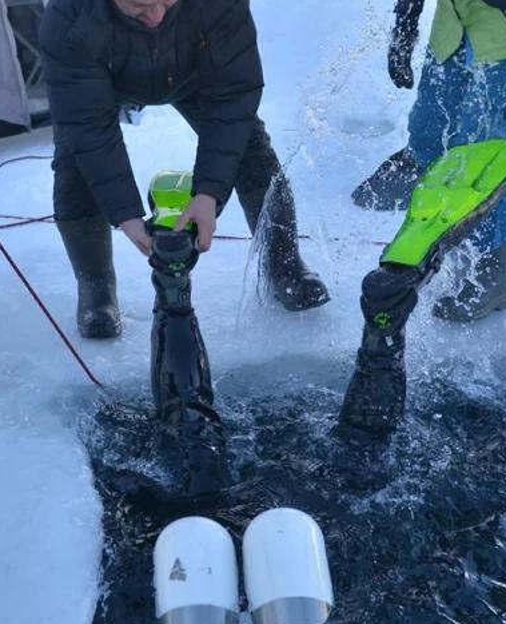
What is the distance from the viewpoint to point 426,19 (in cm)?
721

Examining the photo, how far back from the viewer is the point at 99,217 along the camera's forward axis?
3.85 m

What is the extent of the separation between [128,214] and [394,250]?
0.89 metres

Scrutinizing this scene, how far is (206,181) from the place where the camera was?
3350mm

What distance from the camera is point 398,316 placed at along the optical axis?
3095 millimetres

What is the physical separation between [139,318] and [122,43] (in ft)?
4.53

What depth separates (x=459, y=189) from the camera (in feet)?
10.9

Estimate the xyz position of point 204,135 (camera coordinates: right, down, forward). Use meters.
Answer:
(-0.16, -0.60, 3.40)

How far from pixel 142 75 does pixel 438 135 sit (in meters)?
1.42

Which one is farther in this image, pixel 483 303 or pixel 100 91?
pixel 483 303

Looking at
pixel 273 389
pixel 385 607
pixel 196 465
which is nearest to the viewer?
pixel 385 607

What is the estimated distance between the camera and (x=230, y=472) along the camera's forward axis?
3115 mm

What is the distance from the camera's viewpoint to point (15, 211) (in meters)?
5.67

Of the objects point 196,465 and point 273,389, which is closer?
point 196,465

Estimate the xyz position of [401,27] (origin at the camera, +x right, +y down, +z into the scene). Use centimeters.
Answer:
(62, -118, 407)

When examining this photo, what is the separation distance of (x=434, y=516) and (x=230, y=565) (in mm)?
724

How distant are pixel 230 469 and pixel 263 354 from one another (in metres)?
0.80

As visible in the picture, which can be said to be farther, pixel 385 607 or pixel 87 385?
pixel 87 385

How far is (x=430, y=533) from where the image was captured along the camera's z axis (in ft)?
9.22

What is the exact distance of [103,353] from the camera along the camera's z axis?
393 centimetres

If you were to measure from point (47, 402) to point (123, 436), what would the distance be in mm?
376

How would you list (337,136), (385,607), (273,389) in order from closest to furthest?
(385,607) → (273,389) → (337,136)

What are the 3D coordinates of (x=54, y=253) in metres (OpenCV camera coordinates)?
(-1.00, -0.30, 5.04)
